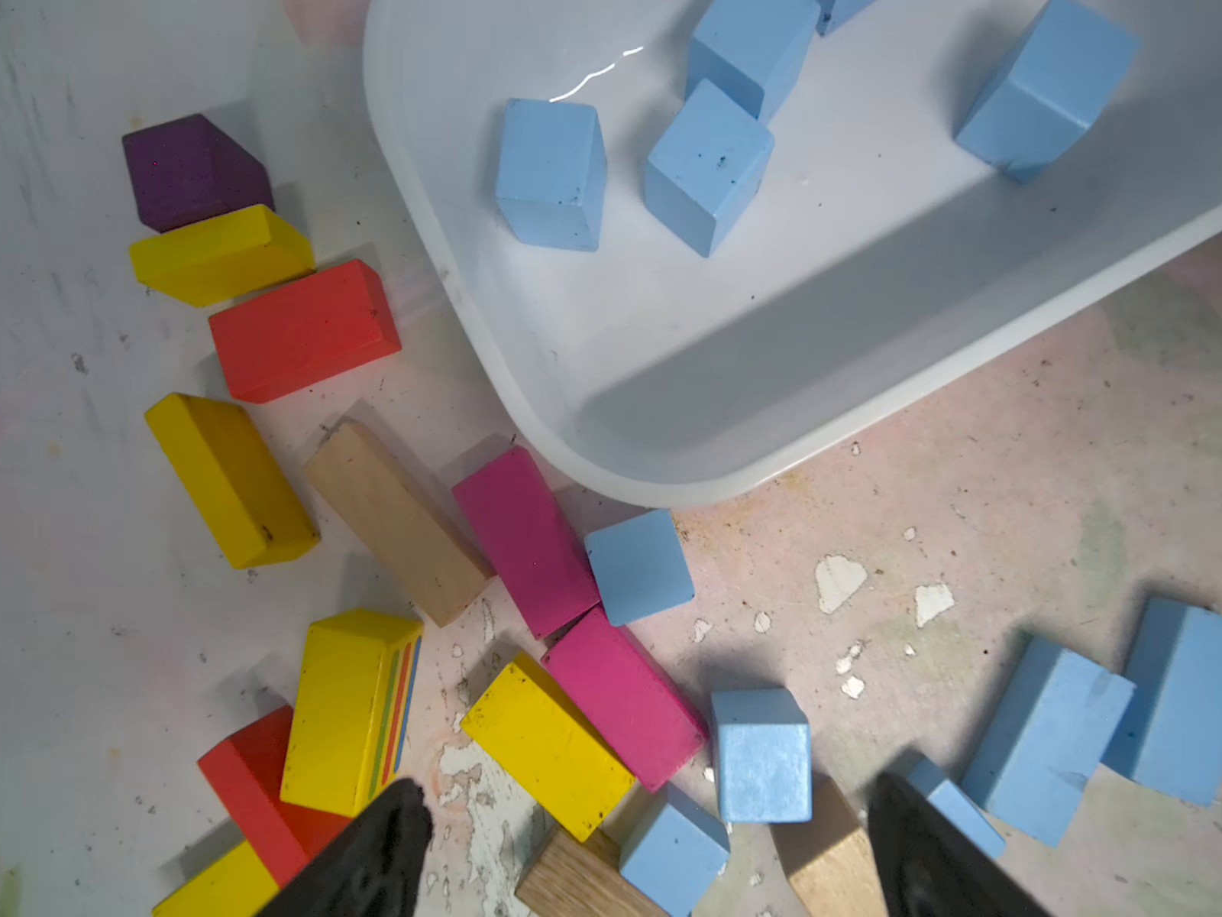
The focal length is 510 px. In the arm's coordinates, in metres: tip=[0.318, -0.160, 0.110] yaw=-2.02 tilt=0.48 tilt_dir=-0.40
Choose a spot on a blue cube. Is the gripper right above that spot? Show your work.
Blue cube: pixel (1055, 81)
Where the gripper would land: (652, 635)
Offset right in the picture ≈ 0.124 m
Offset up in the picture ≈ 0.167 m
Picture right, in the arm's axes = (cos(yaw), sin(yaw)) = (cos(-2.02), sin(-2.02)) = (-0.434, -0.901)
Picture up, in the arm's axes = (-sin(yaw), cos(yaw)) = (0.901, -0.434)
Move = offset right × picture right + offset up × picture up = 0.124 × (-0.434, -0.901) + 0.167 × (0.901, -0.434) = (0.097, -0.184) m
Target = tip + move = (0.318, -0.160) + (0.097, -0.184) = (0.415, -0.344) m
Distance to move = √(0.097² + (-0.184)²) = 0.208 m
Lined up (within 0.02 m)? 0.208 ≥ 0.02, so no
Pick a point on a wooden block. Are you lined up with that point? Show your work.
Wooden block: pixel (358, 475)
Where the gripper would land: (652, 635)
Offset right in the picture ≈ -0.106 m
Offset up in the picture ≈ 0.057 m
Picture right, in the arm's axes = (cos(yaw), sin(yaw)) = (cos(-2.02), sin(-2.02)) = (-0.434, -0.901)
Picture up, in the arm's axes = (-sin(yaw), cos(yaw)) = (0.901, -0.434)
Move = offset right × picture right + offset up × picture up = -0.106 × (-0.434, -0.901) + 0.057 × (0.901, -0.434) = (0.097, 0.071) m
Target = tip + move = (0.318, -0.160) + (0.097, 0.071) = (0.415, -0.089) m
Distance to move = √(0.097² + 0.071²) = 0.120 m
Lined up (within 0.02 m)? 0.120 ≥ 0.02, so no
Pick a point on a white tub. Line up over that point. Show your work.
White tub: pixel (679, 374)
Where the gripper would land: (652, 635)
Offset right in the picture ≈ 0.010 m
Offset up in the picture ≈ 0.092 m
Picture right, in the arm's axes = (cos(yaw), sin(yaw)) = (cos(-2.02), sin(-2.02)) = (-0.434, -0.901)
Picture up, in the arm's axes = (-sin(yaw), cos(yaw)) = (0.901, -0.434)
Move = offset right × picture right + offset up × picture up = 0.010 × (-0.434, -0.901) + 0.092 × (0.901, -0.434) = (0.079, -0.049) m
Target = tip + move = (0.318, -0.160) + (0.079, -0.049) = (0.397, -0.209) m
Distance to move = √(0.079² + (-0.049)²) = 0.093 m
Already lined up (within 0.02 m)? 0.093 ≥ 0.02, so no
